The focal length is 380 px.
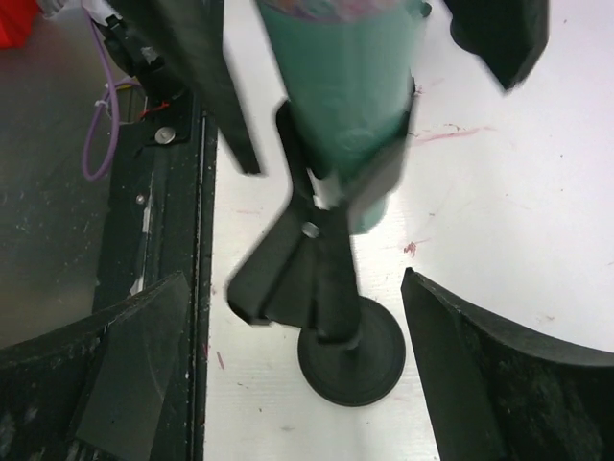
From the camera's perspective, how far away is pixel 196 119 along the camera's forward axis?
1.778 ft

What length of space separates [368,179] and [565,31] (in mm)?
584

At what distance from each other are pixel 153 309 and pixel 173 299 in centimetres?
1.6

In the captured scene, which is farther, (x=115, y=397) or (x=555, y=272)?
(x=555, y=272)

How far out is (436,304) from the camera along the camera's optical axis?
11.0cm

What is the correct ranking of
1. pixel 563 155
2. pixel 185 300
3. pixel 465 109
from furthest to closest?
pixel 465 109 > pixel 563 155 > pixel 185 300

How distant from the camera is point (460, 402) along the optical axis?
95 millimetres

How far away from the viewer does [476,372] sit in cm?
8.5

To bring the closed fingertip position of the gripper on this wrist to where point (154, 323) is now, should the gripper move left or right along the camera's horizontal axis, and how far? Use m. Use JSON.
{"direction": "left", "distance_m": 0.042}

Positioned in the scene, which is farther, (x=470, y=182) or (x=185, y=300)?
(x=470, y=182)

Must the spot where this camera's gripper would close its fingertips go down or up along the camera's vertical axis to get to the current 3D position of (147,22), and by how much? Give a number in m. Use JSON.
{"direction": "up", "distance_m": 0.070}

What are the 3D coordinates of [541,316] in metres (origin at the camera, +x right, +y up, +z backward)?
(0.236, -0.085, -0.379)

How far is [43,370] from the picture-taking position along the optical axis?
0.226ft

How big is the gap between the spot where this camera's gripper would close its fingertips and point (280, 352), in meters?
0.275

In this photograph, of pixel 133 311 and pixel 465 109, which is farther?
pixel 465 109

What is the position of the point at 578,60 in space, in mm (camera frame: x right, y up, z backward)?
(359, 231, -498)

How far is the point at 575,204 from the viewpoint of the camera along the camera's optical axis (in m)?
0.420

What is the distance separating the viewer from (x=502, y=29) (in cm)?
8.1

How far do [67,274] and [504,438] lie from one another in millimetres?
526

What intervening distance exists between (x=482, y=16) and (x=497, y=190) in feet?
1.312

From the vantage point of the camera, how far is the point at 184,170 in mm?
512

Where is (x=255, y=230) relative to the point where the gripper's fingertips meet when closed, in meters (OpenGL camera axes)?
(-0.060, 0.023, -0.313)

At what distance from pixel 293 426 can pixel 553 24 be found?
62.6 cm

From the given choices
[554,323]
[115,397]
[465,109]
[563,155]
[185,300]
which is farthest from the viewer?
[465,109]

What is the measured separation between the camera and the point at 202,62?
0.272 ft

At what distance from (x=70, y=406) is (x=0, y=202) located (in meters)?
0.605

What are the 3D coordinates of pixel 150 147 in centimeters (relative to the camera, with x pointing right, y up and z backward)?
(-22.7, 12.1, -53.3)
